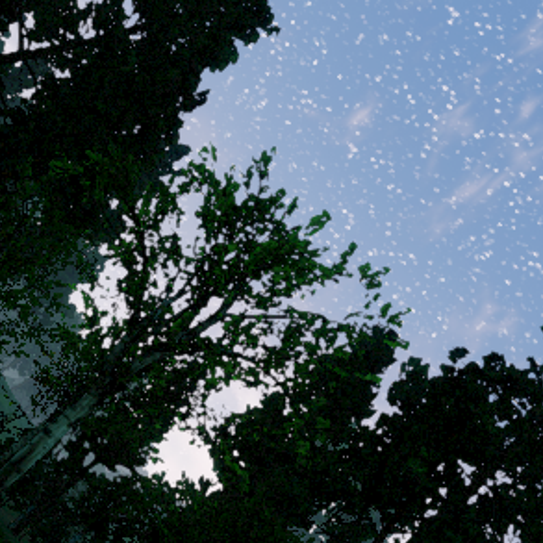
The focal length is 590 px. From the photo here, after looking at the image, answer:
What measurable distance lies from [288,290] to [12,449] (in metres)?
34.3

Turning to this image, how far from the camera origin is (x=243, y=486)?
78.9ft

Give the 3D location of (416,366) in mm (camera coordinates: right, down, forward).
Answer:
(11834, 8208, 51876)

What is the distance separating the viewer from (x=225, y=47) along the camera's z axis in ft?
160

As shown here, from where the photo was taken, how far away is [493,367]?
30.6 meters

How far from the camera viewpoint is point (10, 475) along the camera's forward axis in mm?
23389

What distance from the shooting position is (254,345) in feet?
87.8

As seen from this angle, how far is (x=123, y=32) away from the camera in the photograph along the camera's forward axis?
4096cm

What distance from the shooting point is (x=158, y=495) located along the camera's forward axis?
4369cm

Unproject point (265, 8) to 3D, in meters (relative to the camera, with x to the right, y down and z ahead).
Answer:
(-0.87, -20.69, 48.72)

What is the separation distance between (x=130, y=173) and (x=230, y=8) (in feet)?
82.3

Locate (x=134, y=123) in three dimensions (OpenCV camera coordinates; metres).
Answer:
(-9.93, -10.33, 41.56)

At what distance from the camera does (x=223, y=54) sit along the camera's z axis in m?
45.0

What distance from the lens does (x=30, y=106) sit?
42.4 meters
